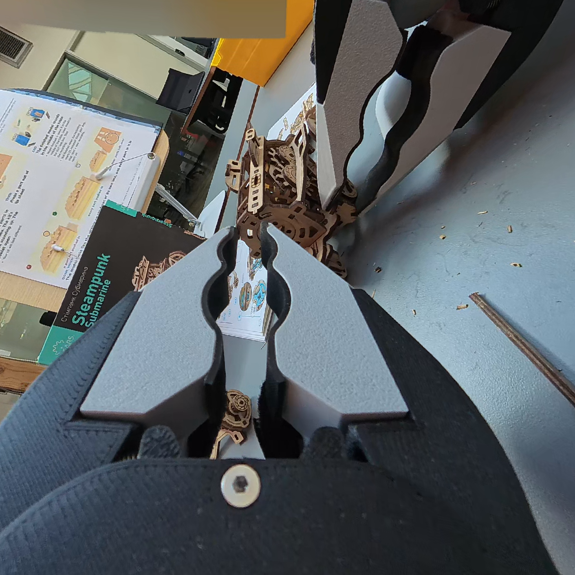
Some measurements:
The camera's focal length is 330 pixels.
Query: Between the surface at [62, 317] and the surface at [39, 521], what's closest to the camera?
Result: the surface at [39, 521]
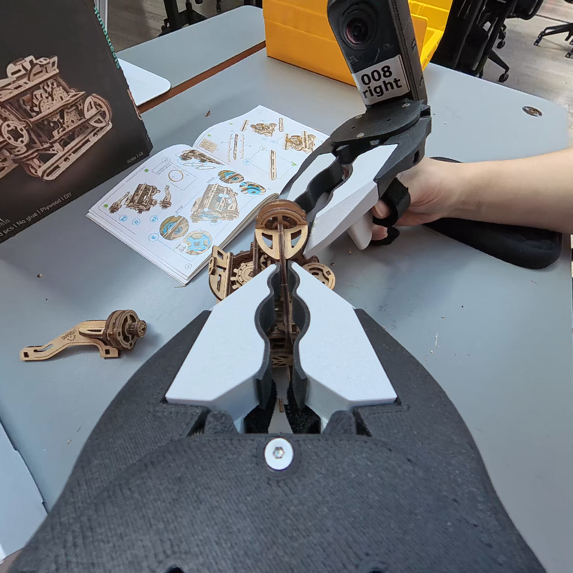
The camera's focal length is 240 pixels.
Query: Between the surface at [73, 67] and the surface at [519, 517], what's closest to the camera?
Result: the surface at [519, 517]
